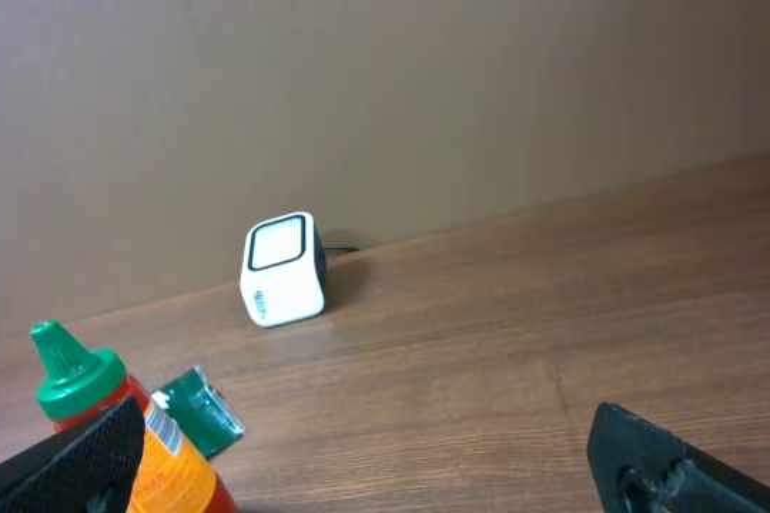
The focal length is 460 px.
Question: From the camera's view, does the barcode add to the count of things on the gripper's right side?
[A] yes
[B] no
Answer: B

Question: Someone sharing the camera's viewpoint is told to glance toward the barcode. With 12 o'clock straight ahead, should they glance nearer 9 o'clock or 3 o'clock?
[A] 9 o'clock
[B] 3 o'clock
Answer: A

